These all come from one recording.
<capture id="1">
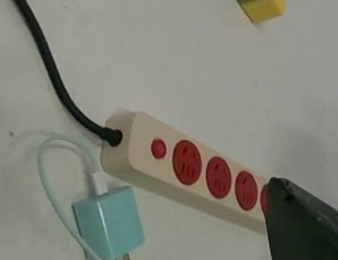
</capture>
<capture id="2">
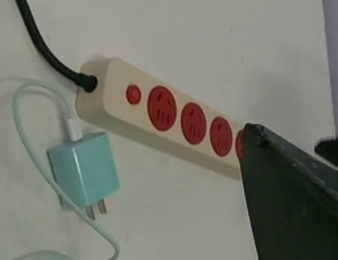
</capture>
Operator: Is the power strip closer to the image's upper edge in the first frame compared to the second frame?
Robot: no
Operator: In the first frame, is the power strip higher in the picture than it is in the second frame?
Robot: no
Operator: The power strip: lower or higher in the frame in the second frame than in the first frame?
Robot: higher
